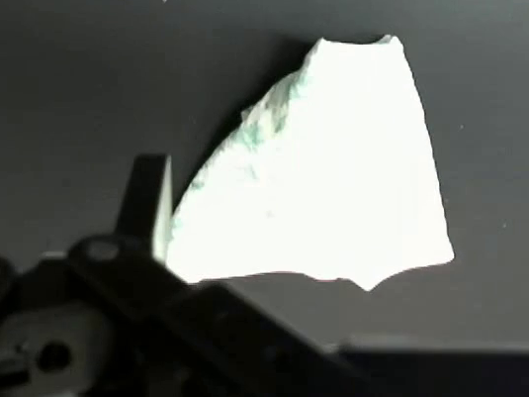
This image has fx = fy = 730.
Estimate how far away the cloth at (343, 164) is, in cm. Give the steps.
Real size ≈ 17.4 cm
Edges: (182, 198), (430, 147)
Apparent size = √((430 - 182)² + (198 - 147)²) = 253 px
Distance from the camera = focal length × real size / apparent size = 730 × 17.4 / 253 = 50.2 cm
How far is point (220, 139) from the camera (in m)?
0.493
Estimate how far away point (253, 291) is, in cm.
53.8
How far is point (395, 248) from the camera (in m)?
0.519
